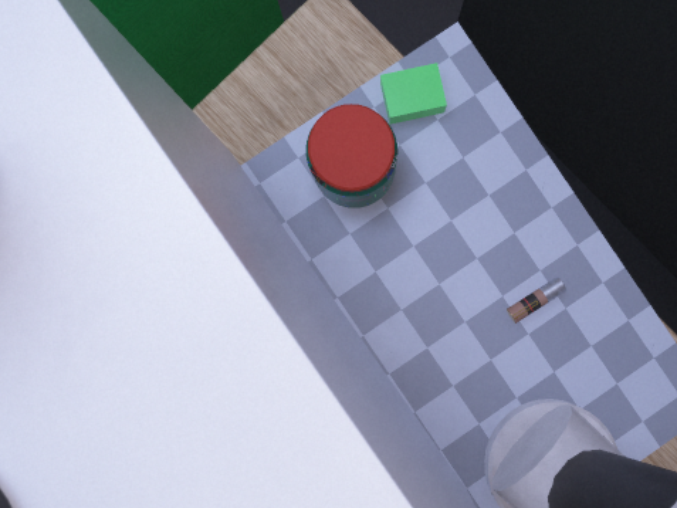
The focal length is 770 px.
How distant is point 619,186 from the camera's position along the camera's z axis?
156.3 cm

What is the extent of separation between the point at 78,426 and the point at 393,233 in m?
0.572

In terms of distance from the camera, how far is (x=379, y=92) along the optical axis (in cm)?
84.0

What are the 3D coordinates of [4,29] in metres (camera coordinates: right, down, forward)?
(-0.121, -0.082, 0.296)

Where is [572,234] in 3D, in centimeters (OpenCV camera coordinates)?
(25.5, -2.1, 82.1)

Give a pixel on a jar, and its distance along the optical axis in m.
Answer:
(352, 155), 0.724 m

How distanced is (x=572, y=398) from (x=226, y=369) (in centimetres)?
61.2

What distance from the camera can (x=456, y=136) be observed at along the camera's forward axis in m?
0.834

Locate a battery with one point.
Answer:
(537,300)

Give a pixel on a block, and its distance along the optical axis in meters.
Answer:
[413, 92], 0.807 meters

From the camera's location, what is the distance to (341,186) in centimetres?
72.3

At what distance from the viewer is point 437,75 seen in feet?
2.649

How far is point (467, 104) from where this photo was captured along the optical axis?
2.741ft

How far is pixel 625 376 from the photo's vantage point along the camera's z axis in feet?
2.652

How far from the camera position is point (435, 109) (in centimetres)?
81.5
